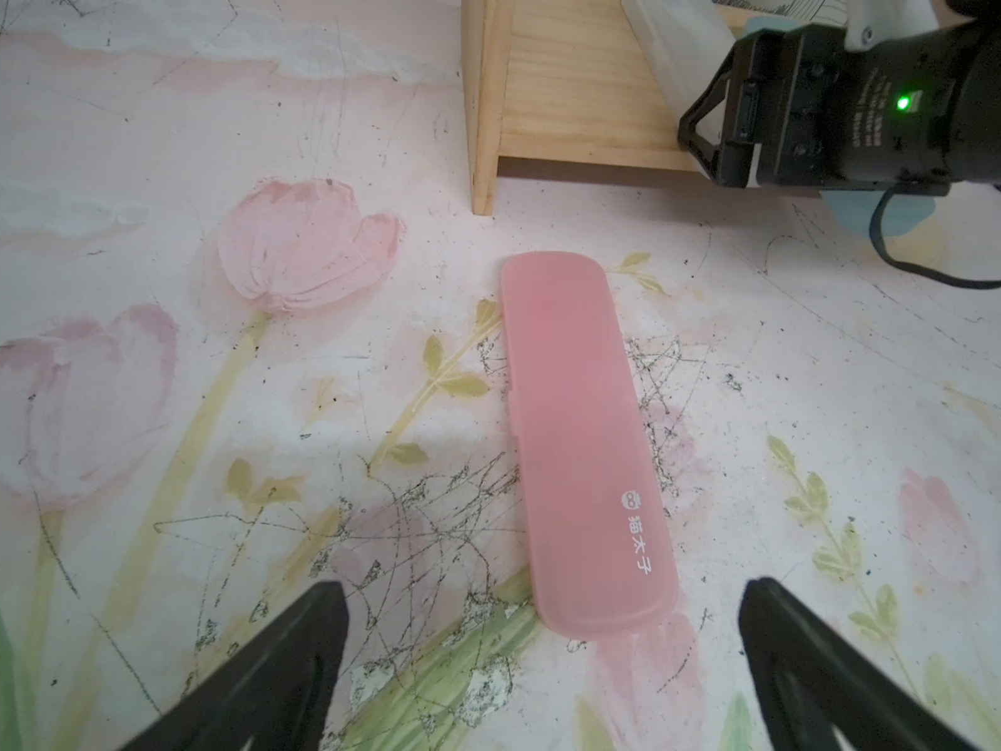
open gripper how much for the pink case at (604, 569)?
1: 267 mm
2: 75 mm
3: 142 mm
2: 75 mm
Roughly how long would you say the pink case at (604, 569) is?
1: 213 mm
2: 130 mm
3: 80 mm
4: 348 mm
1: 213 mm
